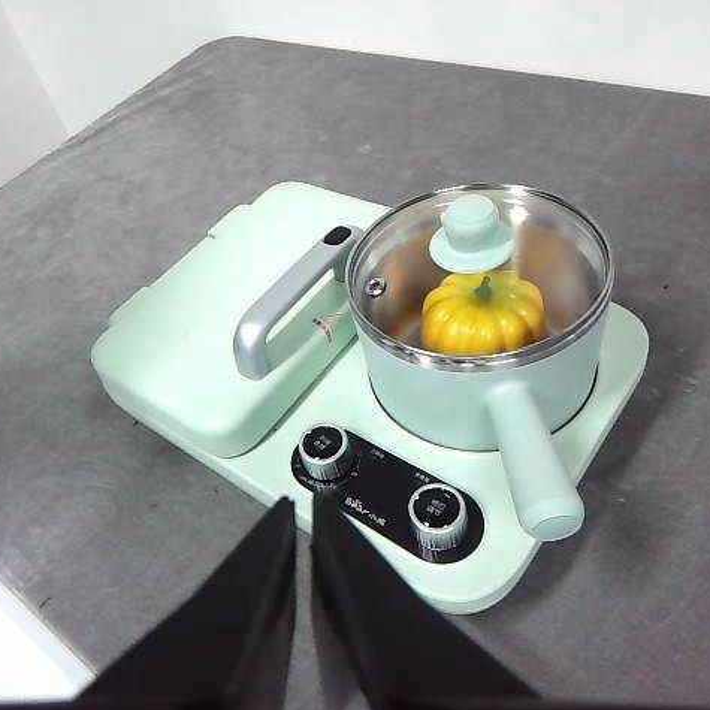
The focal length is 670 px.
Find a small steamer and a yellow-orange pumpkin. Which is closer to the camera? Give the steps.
Small steamer: pixel (468, 392), depth ≈ 38.6 cm
Yellow-orange pumpkin: pixel (483, 314), depth ≈ 43.6 cm
Compare the depths: 38.6 < 43.6
Closer: small steamer
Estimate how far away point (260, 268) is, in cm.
54.3
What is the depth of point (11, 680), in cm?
45.6
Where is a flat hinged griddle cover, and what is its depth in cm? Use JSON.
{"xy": [207, 352], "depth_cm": 49.2}
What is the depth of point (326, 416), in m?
0.476
